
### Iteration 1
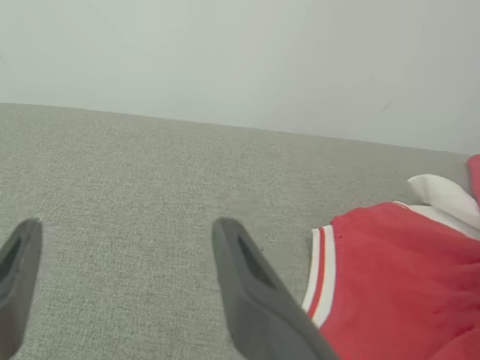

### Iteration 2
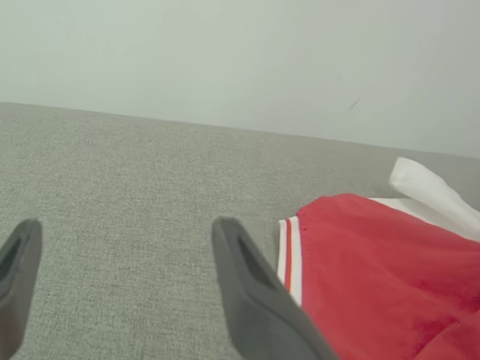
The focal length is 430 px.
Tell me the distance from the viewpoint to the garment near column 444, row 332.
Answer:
approximately 240 mm
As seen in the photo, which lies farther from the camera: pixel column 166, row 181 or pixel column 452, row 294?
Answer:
pixel column 166, row 181
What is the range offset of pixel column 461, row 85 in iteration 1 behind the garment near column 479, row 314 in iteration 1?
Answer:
approximately 445 mm
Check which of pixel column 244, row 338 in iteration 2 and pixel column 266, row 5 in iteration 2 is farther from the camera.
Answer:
pixel column 266, row 5 in iteration 2
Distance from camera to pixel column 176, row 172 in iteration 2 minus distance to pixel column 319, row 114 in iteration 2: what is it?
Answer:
approximately -347 mm
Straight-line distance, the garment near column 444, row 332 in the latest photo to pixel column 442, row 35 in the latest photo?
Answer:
approximately 549 mm
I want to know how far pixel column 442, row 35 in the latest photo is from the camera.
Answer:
approximately 685 mm
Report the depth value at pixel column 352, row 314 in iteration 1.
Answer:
approximately 252 mm
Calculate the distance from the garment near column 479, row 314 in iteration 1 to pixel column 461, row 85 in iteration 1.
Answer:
approximately 518 mm
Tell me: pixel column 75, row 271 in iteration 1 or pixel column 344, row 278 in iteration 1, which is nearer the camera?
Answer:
pixel column 75, row 271 in iteration 1
